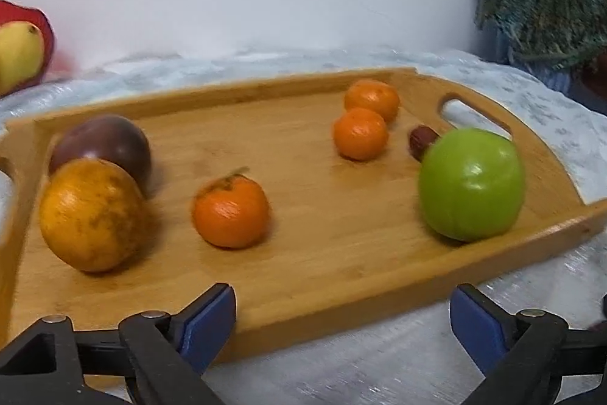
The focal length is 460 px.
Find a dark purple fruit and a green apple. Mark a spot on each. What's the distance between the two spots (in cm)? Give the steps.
Dark purple fruit: pixel (112, 138), depth ≈ 23.0 cm
Green apple: pixel (471, 174), depth ≈ 21.3 cm
Gap in the image plane ≈ 19.2 cm
Depth gap = 23.0 - 21.3 = 1.7 cm
Total distance = sqrt(gap in the image plane^2 + depth gap^2) = sqrt(19.2^2 + 1.7^2) = 19.3 cm
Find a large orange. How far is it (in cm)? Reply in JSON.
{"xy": [92, 212], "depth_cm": 17.8}
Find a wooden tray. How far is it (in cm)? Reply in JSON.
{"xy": [349, 254], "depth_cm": 23.1}
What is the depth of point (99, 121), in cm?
23.8
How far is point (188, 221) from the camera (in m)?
0.24
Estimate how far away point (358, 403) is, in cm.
16.7
